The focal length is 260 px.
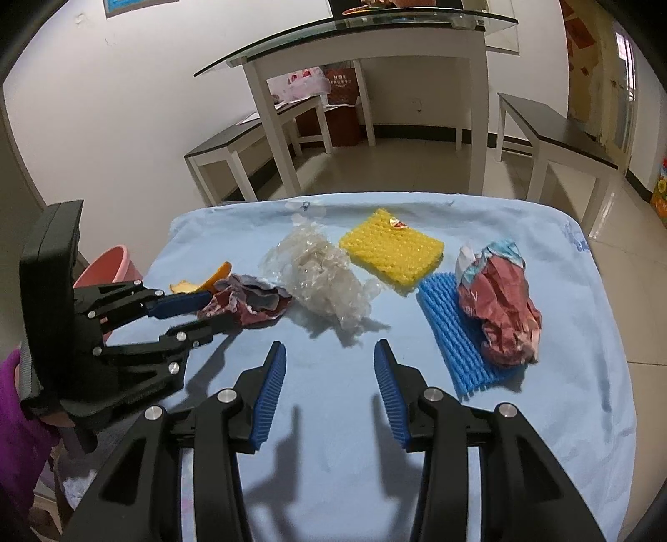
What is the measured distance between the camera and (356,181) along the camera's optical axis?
50.34 inches

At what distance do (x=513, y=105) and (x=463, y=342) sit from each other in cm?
118.0

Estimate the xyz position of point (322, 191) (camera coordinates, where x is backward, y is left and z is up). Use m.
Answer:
(-1.284, 0.050, 0.476)

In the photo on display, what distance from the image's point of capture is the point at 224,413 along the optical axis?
0.07 m

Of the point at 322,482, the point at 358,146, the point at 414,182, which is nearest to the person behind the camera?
the point at 322,482

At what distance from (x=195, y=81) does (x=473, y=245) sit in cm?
138.4

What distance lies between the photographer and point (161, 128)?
78.1 cm

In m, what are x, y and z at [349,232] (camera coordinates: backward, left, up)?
(-0.229, -0.017, 0.045)

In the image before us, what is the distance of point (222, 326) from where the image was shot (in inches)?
7.22

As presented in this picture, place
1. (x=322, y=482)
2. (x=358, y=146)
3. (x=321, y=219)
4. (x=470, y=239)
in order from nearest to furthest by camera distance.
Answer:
1. (x=322, y=482)
2. (x=470, y=239)
3. (x=321, y=219)
4. (x=358, y=146)

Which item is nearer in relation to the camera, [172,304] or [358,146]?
[172,304]

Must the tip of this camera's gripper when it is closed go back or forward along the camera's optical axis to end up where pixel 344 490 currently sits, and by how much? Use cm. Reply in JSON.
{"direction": "back", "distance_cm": 2.0}

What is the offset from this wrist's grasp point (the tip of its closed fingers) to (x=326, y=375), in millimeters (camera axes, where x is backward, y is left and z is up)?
(-34, 4, -25)

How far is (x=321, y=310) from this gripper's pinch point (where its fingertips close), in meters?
0.05

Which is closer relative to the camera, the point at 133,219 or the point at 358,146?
the point at 133,219

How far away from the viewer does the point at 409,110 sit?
1390 mm

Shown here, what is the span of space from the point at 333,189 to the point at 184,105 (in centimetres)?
89.2

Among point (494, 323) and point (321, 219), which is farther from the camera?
point (321, 219)

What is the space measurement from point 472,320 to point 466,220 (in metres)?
0.11

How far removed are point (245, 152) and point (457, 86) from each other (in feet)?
4.59

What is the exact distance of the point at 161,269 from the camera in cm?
28.1

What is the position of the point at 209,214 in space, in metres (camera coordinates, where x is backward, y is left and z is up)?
(-0.312, 0.166, 0.092)

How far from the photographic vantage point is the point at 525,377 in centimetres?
12.2

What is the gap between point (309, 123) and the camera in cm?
154.0

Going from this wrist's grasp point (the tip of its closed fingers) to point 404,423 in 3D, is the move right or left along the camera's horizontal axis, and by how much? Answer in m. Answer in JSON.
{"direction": "right", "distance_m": 0.021}

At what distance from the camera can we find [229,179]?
1.24 m

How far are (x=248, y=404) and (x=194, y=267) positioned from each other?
24.2 centimetres
